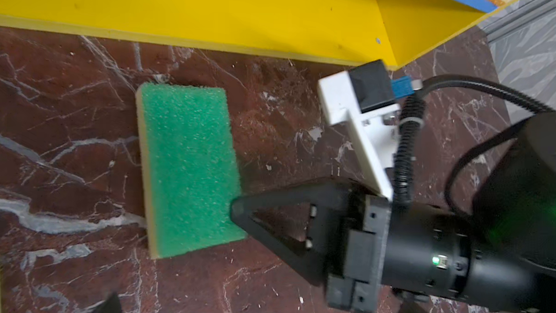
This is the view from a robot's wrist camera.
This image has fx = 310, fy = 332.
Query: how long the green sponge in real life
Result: ~0.115 metres
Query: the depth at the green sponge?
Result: ~0.230 metres
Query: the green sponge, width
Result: ~0.070 metres
